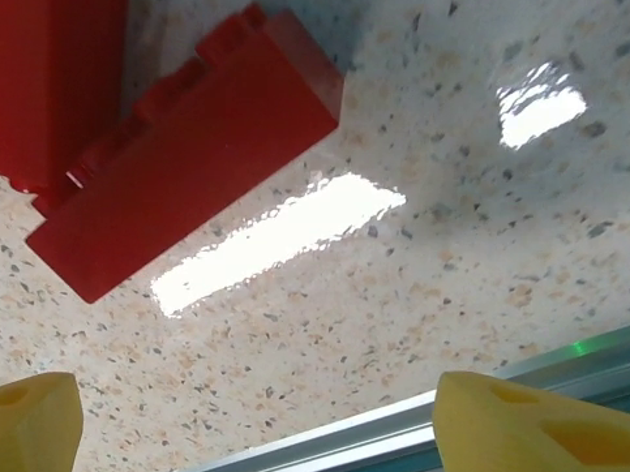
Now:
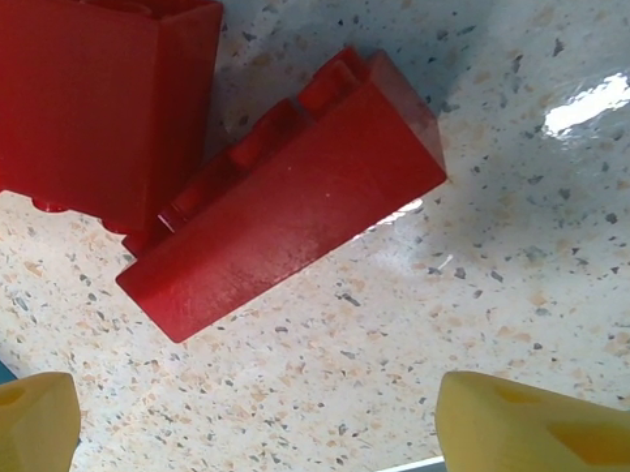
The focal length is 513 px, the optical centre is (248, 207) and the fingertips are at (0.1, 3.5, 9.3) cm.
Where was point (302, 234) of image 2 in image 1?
[206, 190]
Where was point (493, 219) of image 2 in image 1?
[401, 178]
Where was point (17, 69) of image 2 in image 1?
out of view
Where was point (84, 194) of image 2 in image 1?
out of view
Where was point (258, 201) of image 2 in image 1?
[162, 156]
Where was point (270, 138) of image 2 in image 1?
[170, 90]
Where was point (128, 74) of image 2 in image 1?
[22, 23]
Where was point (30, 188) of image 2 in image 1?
out of view
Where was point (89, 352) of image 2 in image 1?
[15, 326]
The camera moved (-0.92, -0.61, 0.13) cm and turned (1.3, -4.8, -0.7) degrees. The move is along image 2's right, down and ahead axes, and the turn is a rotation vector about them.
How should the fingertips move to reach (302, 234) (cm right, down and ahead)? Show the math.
Same point in image 1: (206, 190)
Lens distortion: small
With the camera's turn undone = (206, 190) rotated by (-1.3, 4.8, 0.7) degrees = (249, 201)
Disparity in x = 249 − 302 = -53 px
Pixels from centre = 249 − 248 = 1 px
Depth = (focal length × move right − pixels from centre × move ahead) ÷ disparity = (513 × (-0.92) − 1 × 0.13) ÷ (-53) = (-471.96 − 0.13) ÷ (-53) = -472.09 ÷ (-53) = 8.9 cm
Right of the camera = (x − centre x) × depth ÷ focal length = (302 − 248) × 8.9 ÷ 513 = 0.9 cm
Down from the camera = (y − centre y) × depth ÷ focal length = (234 − 207) × 8.9 ÷ 513 = 0.5 cm
Offset = (right, down, depth) − fingertips = (0.9, 0.5, 8.9) − (0.1, 3.5, 9.3) = (0.8, -3.0, -0.4) cm
Between the fingers? no
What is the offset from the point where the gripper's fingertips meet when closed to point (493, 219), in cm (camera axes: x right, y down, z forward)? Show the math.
Same point in image 1: (401, 178)
Lens distortion: small
With the camera's turn undone = (401, 178) rotated by (-1.3, 4.8, 0.7) degrees = (449, 191)
Disparity in x = 449 − 493 = -44 px
Pixels from centre = 449 − 248 = 201 px
Depth = (focal length × move right − pixels from centre × move ahead) ÷ disparity = (513 × (-0.92) − 201 × 0.13) ÷ (-44) = (-471.96 − 26.13) ÷ (-44) = -498.09 ÷ (-44) = 11.3 cm
Right of the camera = (x − centre x) × depth ÷ focal length = (493 − 248) × 11.3 ÷ 513 = 5.4 cm
Down from the camera = (y − centre y) × depth ÷ focal length = (219 − 207) × 11.3 ÷ 513 = 0.3 cm
Offset = (right, down, depth) − fingertips = (5.4, 0.3, 11.3) − (0.1, 3.5, 9.3) = (5.3, -3.2, 2.0) cm
Between the fingers? no
